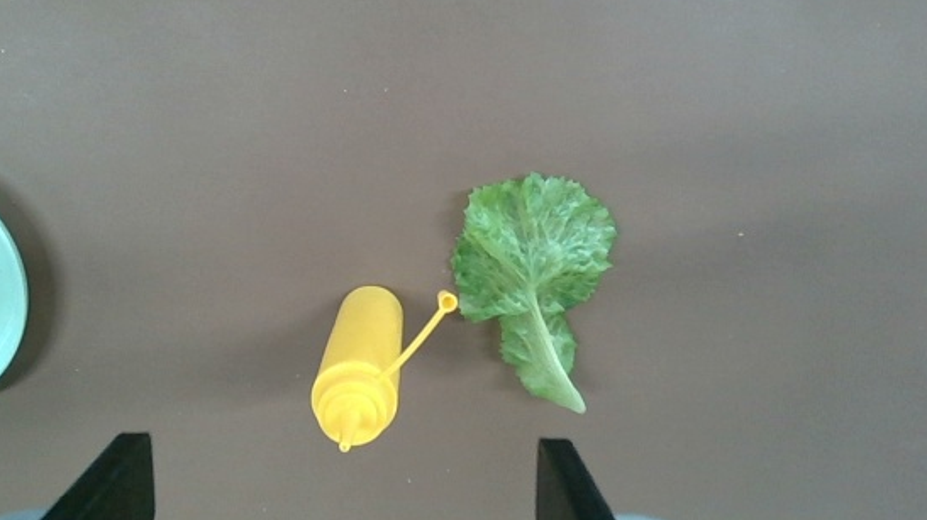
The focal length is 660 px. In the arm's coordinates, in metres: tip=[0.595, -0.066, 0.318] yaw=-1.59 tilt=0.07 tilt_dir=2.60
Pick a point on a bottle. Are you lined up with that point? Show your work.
Bottle: pixel (356, 390)
Spot straight below the gripper: (390, 218)
Offset right in the picture ≈ -0.014 m
Offset up in the picture ≈ -0.065 m
Picture right, in the arm's axes = (cos(yaw), sin(yaw)) = (cos(-1.59), sin(-1.59)) = (-0.019, -1.000)
Picture up, in the arm's axes = (-sin(yaw), cos(yaw)) = (1.000, -0.019)
Move = offset right × picture right + offset up × picture up = -0.014 × (-0.019, -1.000) + (-0.065) × (1.000, -0.019) = (-0.065, 0.015) m
New position = tip + move = (0.595, -0.066) + (-0.065, 0.015) = (0.530, -0.051) m
Distance to move = √((-0.065)² + 0.015²) = 0.067 m
Lined up (within 0.02 m)? 0.067 ≥ 0.02, so no
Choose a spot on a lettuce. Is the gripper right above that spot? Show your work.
Lettuce: pixel (531, 261)
Spot straight below the gripper: (390, 218)
Offset right in the picture ≈ 0.100 m
Offset up in the picture ≈ -0.028 m
Picture right, in the arm's axes = (cos(yaw), sin(yaw)) = (cos(-1.59), sin(-1.59)) = (-0.019, -1.000)
Picture up, in the arm's axes = (-sin(yaw), cos(yaw)) = (1.000, -0.019)
Move = offset right × picture right + offset up × picture up = 0.100 × (-0.019, -1.000) + (-0.028) × (1.000, -0.019) = (-0.030, -0.099) m
New position = tip + move = (0.595, -0.066) + (-0.030, -0.099) = (0.565, -0.165) m
Distance to move = √((-0.030)² + (-0.099)²) = 0.103 m
Lined up (within 0.02 m)? 0.103 ≥ 0.02, so no
